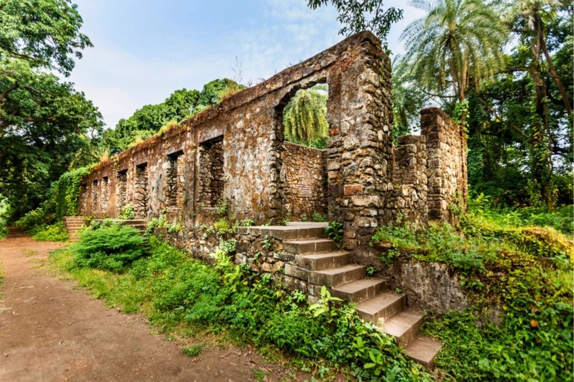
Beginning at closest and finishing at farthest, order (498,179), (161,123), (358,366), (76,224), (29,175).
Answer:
(358,366)
(498,179)
(76,224)
(29,175)
(161,123)

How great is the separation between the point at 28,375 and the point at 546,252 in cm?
690

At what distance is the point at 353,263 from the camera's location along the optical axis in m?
4.51

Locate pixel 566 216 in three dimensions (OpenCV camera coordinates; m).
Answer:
(7.42, 0.67, 7.02)

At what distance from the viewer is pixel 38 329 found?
13.9 feet

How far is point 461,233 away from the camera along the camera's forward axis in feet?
19.2

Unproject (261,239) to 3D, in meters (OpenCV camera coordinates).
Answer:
(-0.47, 0.89, 4.88)

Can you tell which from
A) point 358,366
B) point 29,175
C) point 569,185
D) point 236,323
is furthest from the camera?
point 29,175

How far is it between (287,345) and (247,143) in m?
4.38

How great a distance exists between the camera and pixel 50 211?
18953 mm

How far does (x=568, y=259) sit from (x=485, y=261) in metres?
0.91

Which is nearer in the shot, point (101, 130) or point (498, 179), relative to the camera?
point (498, 179)

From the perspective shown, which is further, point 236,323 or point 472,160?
point 472,160

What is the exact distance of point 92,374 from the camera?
124 inches

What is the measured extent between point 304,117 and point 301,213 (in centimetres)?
676

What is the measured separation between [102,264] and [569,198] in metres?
15.6

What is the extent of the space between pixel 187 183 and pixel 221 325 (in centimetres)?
483

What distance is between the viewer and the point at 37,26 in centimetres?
1152

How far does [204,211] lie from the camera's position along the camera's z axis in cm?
728

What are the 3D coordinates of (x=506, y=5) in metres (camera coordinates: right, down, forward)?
(8.78, -7.42, 10.59)

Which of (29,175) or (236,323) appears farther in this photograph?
(29,175)

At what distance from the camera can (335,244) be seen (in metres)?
4.77

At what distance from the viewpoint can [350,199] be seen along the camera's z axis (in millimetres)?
4621
